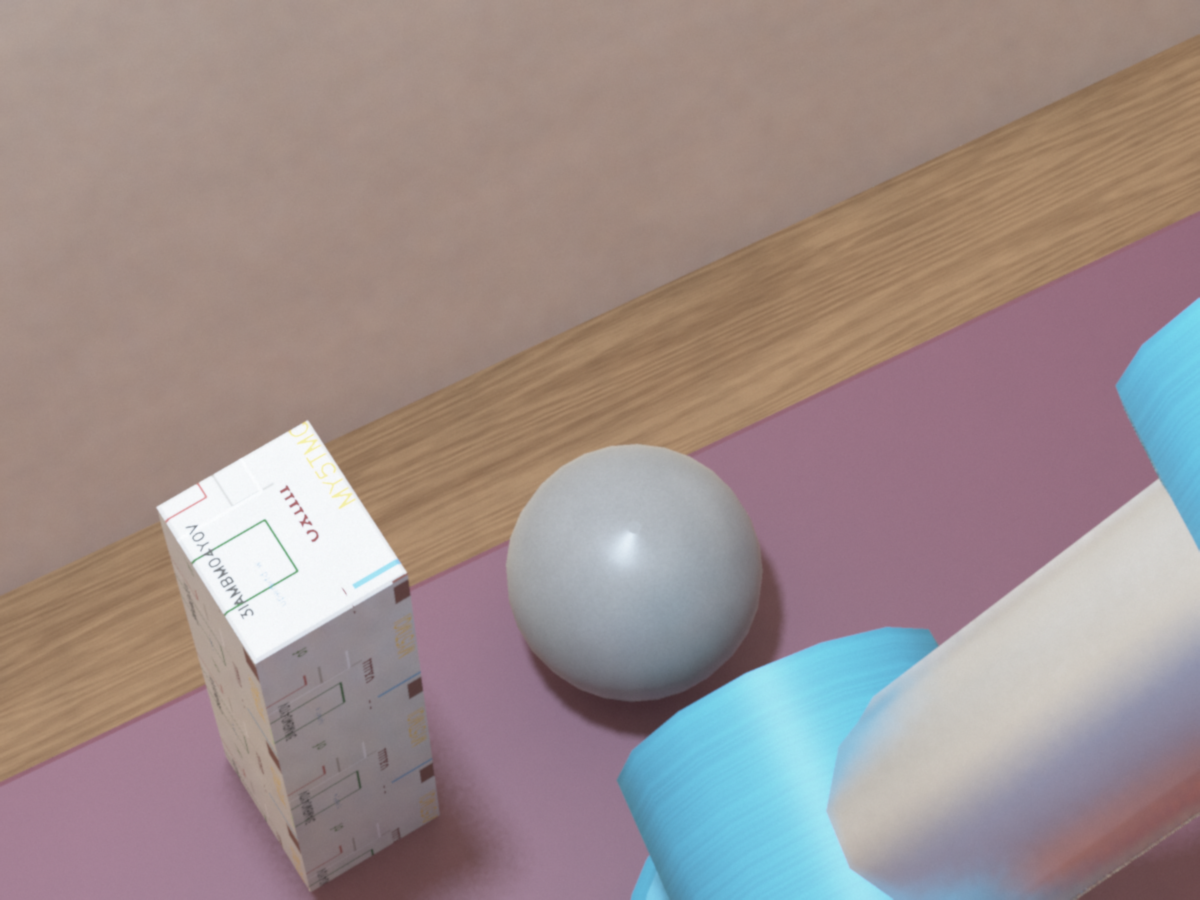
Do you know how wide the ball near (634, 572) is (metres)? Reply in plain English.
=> roughly 0.066 metres
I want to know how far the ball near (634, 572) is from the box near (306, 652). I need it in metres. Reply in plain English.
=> Roughly 0.144 metres.
